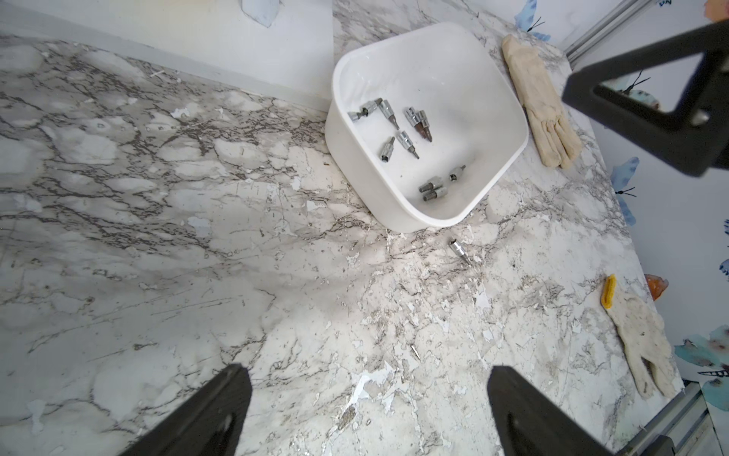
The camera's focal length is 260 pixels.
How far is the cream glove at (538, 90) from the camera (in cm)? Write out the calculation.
Real size ≈ 24.4 cm
Edges: (521, 45), (567, 167)
Size in the image = √((567 - 521)² + (167 - 45)²) = 130 px
Distance from the camera = focal length × real size / size in the image = 260 × 24.4 / 130 = 48.8 cm
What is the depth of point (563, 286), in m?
0.378
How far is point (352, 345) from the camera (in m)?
0.220
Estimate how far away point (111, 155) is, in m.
0.179
